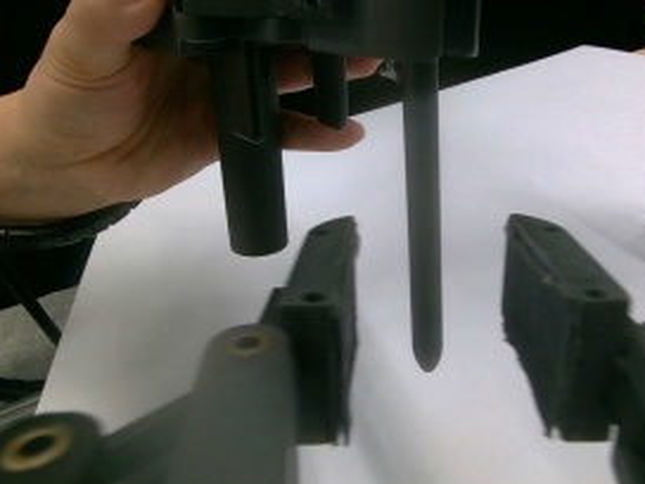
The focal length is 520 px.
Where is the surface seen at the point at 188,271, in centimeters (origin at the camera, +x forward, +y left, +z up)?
(33.0, 8.1, -1.8)

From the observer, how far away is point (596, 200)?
27.5cm

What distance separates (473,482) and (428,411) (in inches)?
1.30

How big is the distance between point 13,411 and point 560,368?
163.3cm

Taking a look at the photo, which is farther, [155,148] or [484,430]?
[155,148]

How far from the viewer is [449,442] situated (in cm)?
18.0

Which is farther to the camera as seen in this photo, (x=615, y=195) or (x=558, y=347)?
(x=615, y=195)

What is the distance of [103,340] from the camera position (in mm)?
290

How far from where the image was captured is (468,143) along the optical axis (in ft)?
1.26

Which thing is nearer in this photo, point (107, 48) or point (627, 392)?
point (627, 392)

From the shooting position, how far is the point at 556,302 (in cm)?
7.6

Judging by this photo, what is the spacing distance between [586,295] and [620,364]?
0.01 meters

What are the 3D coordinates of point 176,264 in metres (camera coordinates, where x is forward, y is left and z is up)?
(0.339, 0.090, -0.014)

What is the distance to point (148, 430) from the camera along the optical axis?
0.234ft

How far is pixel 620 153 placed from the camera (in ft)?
1.01

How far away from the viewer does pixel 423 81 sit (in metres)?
0.10

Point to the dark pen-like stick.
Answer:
[423, 212]

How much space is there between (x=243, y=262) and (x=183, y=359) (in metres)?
0.08
